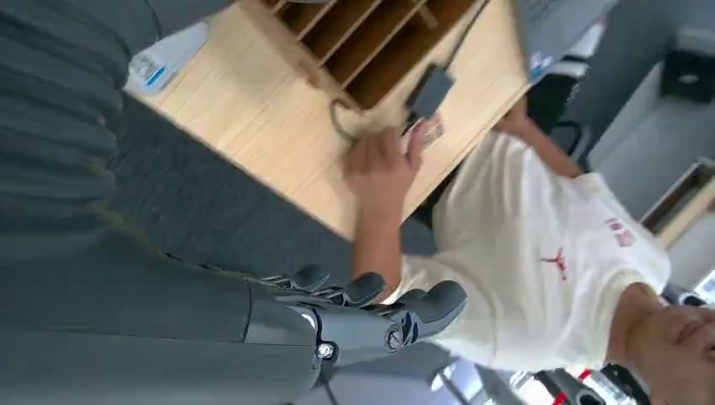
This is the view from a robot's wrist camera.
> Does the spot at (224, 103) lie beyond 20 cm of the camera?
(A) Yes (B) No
A
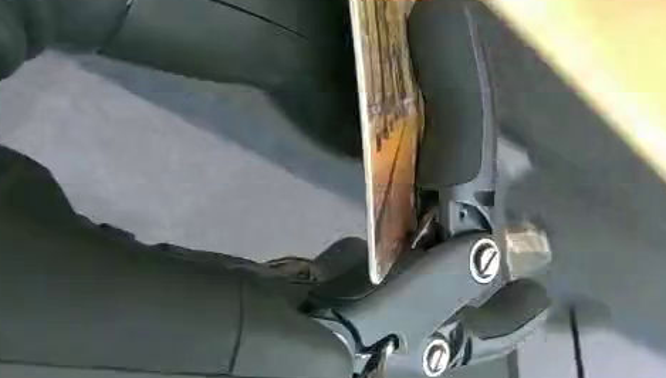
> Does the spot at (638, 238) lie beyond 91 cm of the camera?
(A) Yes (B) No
A
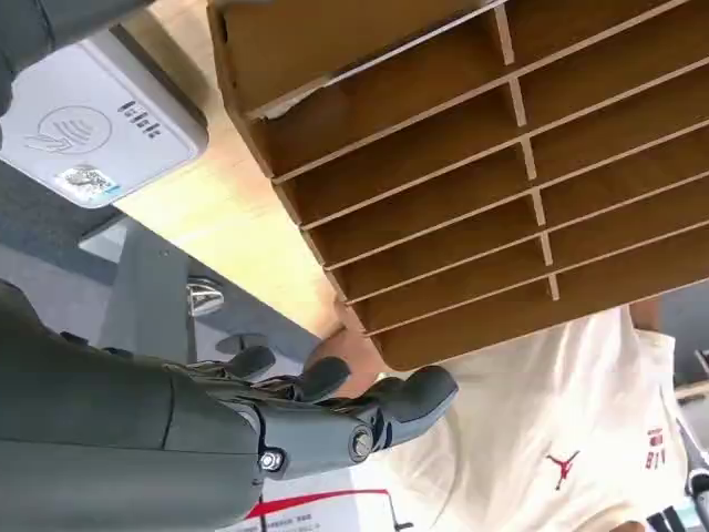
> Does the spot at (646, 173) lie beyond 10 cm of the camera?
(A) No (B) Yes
B
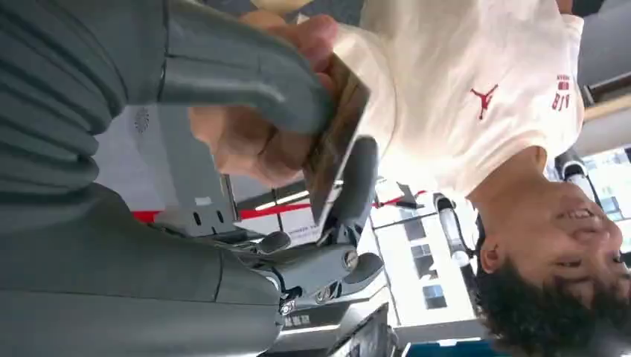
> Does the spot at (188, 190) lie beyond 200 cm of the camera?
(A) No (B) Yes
A
